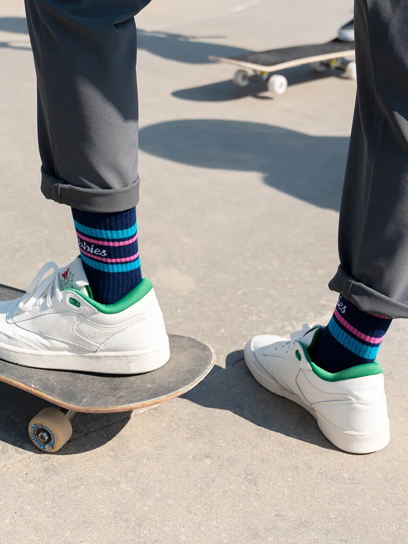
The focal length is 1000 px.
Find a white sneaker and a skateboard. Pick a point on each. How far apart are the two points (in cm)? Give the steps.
White sneaker: at (324, 389), depth ≈ 141.4 cm
Skateboard: at (291, 60), depth ≈ 307.3 cm
Gap in the image plane ≈ 82.5 cm
Depth gap = 307.3 - 141.4 = 165.9 cm
Distance = √(gap in the image plane² + depth gap²) = √(82.5² + 165.9²) = 185.3 cm
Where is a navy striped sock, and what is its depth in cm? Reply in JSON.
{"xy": [109, 252], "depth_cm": 136.4}
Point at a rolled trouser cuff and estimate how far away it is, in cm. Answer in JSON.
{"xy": [90, 195], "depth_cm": 129.4}
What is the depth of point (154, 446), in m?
1.40
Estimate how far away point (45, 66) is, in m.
1.26
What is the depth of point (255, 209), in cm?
213.3
